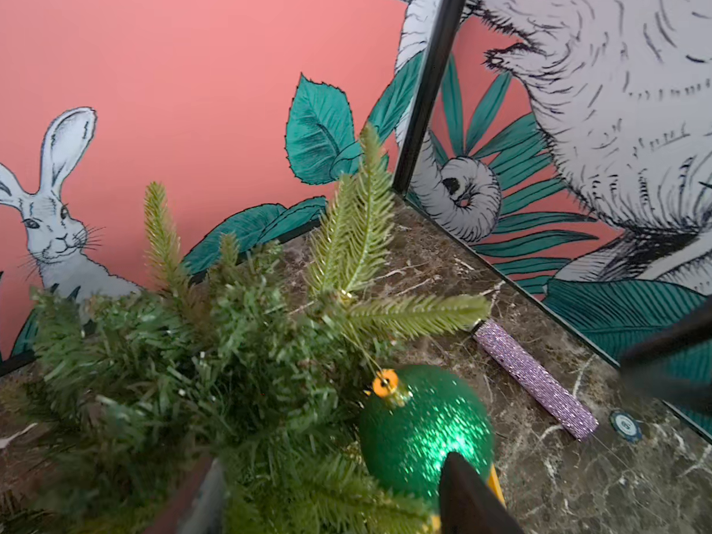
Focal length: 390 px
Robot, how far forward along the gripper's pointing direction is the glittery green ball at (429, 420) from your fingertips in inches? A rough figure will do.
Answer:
2 inches.
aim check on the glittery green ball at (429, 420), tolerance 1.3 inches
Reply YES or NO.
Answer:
NO.
